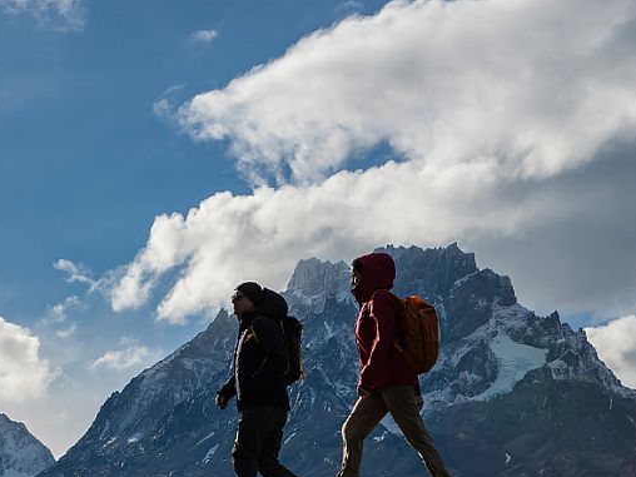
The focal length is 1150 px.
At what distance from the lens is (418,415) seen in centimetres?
1425

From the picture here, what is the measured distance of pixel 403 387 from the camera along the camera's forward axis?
14225 millimetres

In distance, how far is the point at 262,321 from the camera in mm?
15338

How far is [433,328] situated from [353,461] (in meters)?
1.94

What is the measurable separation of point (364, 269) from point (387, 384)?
58.0 inches

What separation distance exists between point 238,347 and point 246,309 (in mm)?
605

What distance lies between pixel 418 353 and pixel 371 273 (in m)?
1.18

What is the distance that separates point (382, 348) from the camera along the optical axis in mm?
14307

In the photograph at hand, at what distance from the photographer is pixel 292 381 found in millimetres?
16007

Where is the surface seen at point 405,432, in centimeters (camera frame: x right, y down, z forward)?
(107, 239, 1418)

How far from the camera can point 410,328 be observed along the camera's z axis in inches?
563

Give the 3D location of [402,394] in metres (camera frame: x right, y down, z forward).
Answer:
(1.04, 1.93, 14.22)

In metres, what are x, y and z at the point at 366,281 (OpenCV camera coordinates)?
(0.61, 0.54, 14.56)

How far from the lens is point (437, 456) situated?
14.1m

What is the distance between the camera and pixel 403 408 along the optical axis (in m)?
14.2

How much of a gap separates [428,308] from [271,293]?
2431mm

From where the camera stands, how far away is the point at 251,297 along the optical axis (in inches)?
615

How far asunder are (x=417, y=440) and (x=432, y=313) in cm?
164
